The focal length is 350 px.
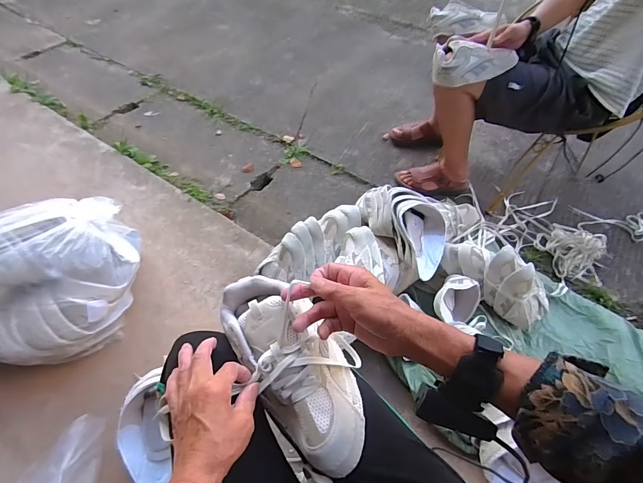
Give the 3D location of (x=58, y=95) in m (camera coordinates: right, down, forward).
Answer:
(-1.094, -0.607, 1.450)

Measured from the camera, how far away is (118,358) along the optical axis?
0.829m

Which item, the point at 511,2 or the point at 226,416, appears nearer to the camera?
the point at 226,416

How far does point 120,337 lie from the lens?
85.0 centimetres

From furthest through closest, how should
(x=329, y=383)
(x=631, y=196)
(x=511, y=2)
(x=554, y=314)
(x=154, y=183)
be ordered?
(x=511, y=2) > (x=154, y=183) > (x=631, y=196) > (x=554, y=314) > (x=329, y=383)

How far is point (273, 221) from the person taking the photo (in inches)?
42.59

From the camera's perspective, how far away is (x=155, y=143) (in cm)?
128.6

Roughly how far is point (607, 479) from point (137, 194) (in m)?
1.207

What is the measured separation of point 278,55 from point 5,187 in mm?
1179

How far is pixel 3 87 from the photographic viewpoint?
57.61 inches

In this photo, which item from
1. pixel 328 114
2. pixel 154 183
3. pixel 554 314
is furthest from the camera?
pixel 328 114

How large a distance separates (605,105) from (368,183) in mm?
632

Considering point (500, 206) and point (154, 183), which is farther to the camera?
point (154, 183)

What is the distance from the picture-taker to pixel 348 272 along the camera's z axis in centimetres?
35.1

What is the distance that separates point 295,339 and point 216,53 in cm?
166.2

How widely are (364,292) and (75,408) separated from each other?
79.9cm

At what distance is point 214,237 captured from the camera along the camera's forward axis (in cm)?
100.4

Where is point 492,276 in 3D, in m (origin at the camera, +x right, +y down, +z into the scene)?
(0.398, 0.082, 0.812)

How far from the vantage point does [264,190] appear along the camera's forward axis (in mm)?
1165

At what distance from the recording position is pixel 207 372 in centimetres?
35.1

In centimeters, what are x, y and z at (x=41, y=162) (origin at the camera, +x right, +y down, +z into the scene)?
(-96.2, -27.2, 119.9)

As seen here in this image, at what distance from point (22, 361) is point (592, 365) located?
943 mm
